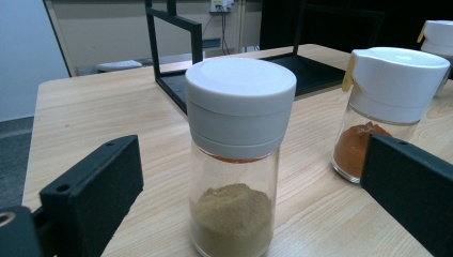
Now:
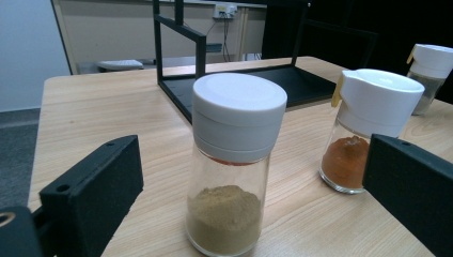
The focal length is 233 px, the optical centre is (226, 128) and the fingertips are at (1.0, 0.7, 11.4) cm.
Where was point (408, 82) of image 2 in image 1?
[430, 58]
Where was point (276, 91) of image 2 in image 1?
[282, 74]
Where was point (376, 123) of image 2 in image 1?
[394, 106]
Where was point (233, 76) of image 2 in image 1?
[232, 60]
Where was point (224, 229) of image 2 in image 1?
[232, 235]
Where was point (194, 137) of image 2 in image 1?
[192, 133]
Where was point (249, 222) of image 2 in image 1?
[259, 224]
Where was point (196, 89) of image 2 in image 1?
[188, 76]
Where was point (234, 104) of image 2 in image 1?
[234, 90]
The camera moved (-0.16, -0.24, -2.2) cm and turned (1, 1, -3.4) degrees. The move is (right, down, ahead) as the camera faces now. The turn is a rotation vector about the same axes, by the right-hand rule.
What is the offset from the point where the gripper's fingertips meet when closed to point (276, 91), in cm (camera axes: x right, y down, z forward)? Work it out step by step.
In image 1: (282, 74)
Lens distortion: small
Without the rotation = (282, 74) rotated by (-1, -1, 3.4) degrees = (280, 82)
Parallax in y = 82 - 91 = -9 px, too small to triangulate
Depth ≈ 16.3 cm
Right of the camera = (x - centre x) × depth / focal length = (276 - 226) × 16.3 / 233 = 3.5 cm
Down from the camera = (y - centre y) × depth / focal length = (91 - 128) × 16.3 / 233 = -2.6 cm
From the fingertips = (right, down, depth) - fingertips = (3.5, -2.6, 16.3) - (1.0, 0.7, 11.4) = (2.5, -3.3, 4.9) cm
Would the fingertips close on that exact spot? no
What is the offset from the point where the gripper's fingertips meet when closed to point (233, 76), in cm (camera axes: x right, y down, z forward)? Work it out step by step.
In image 1: (232, 60)
Lens distortion: small
Without the rotation = (232, 60) rotated by (-1, -1, 3.4) degrees = (232, 65)
Parallax in y = 65 - 76 = -11 px
Pixels from centre = 65 - 128 = -63 px
Depth = (focal length × move down - pixels from centre × move ahead) / parallax = (233 × (-0.24) - (-63) × (-2.2)) / (-11) = (-55.92 - 138.6) / (-11) = -194.52 / (-11) = 17.7 cm
Right of the camera = (x - centre x) × depth / focal length = (233 - 226) × 17.7 / 233 = 0.5 cm
Down from the camera = (y - centre y) × depth / focal length = (76 - 128) × 17.7 / 233 = -4.0 cm
From the fingertips = (right, down, depth) - fingertips = (0.5, -4.0, 17.7) - (1.0, 0.7, 11.4) = (-0.5, -4.7, 6.3) cm
Would the fingertips close on that exact spot? no
